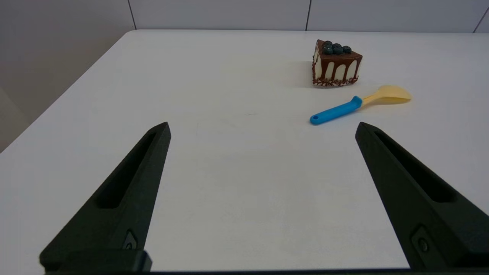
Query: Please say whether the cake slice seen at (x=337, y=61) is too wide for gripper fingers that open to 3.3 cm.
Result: Yes.
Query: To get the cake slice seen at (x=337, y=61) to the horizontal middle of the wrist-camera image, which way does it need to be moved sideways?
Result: Left.
